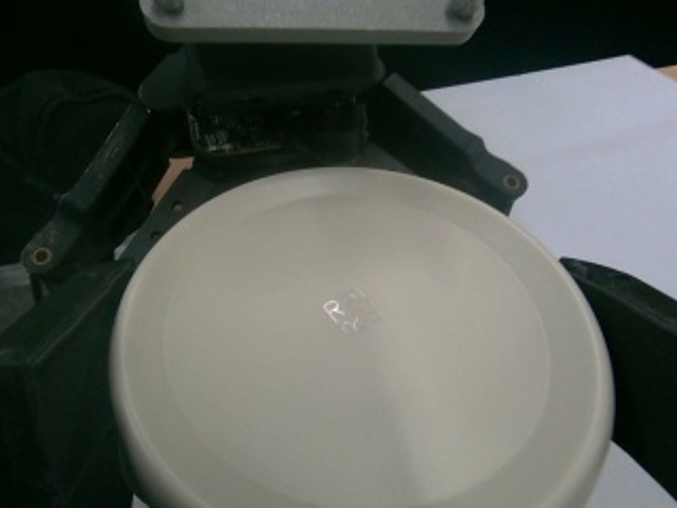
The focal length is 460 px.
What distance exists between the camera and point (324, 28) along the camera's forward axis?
0.079 metres

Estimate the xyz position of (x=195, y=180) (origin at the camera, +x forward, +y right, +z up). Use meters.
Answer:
(0.120, -0.038, 0.019)

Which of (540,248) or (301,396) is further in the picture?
(540,248)

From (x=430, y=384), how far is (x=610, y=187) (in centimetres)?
36.5

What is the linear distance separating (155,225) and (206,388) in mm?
63

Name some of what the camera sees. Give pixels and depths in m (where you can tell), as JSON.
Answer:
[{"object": "small clear sticker", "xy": [348, 314]}, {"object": "lid", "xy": [362, 350], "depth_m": 0.070}]

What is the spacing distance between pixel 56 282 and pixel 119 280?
0.145 feet

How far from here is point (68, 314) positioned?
0.217 ft

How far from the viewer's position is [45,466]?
0.188 feet

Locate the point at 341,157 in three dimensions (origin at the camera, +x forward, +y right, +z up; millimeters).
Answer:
(124, 1, 26)

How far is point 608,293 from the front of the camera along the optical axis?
0.258ft

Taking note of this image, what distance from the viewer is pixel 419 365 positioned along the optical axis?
0.070m

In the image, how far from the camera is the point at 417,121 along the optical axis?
5.14 inches

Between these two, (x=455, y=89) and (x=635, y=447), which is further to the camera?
(x=455, y=89)

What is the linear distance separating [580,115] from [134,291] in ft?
1.558

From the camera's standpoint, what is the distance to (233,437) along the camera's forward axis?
0.060 metres

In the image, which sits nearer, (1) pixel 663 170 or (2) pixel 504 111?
(1) pixel 663 170

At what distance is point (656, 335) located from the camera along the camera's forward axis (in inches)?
2.80
